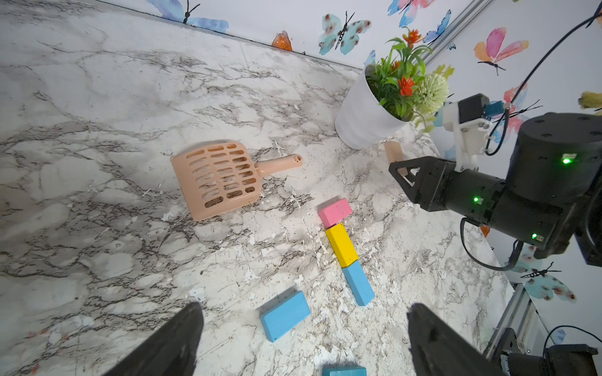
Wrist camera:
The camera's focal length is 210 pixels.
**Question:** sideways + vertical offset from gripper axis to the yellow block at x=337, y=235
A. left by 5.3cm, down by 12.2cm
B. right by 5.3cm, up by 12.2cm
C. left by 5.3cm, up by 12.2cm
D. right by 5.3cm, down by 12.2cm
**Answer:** D

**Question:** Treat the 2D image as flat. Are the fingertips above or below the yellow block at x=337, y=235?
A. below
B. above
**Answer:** A

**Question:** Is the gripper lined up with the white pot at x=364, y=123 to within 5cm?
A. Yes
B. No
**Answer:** B

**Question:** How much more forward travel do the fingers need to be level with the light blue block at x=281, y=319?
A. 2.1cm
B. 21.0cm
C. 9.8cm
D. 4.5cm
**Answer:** C

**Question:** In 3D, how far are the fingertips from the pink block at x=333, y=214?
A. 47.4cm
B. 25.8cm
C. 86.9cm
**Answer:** B

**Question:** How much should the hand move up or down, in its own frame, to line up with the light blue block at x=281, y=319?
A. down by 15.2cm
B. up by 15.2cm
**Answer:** A

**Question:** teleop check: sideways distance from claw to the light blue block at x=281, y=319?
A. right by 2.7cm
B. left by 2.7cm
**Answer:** B

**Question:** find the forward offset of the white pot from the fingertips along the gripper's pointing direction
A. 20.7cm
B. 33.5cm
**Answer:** B

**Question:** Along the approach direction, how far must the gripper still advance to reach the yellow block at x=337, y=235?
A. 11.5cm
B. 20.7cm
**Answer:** B

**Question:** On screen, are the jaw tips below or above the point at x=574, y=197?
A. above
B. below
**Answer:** B

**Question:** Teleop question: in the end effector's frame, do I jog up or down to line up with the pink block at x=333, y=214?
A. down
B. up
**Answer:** A

